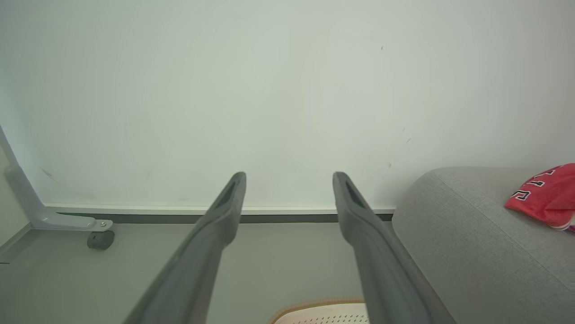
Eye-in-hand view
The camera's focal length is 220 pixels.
closer one? the point at 132,231 / the point at 148,40
=> The point at 148,40.
If I'm looking through this camera, how far away is the point at 254,135?
=> 0.629 metres.
What depth would a depth sensor at the camera report for the point at 429,60?
=> 0.573 metres.
How far away from the viewer does the point at 97,212 sit?
=> 0.684 metres.
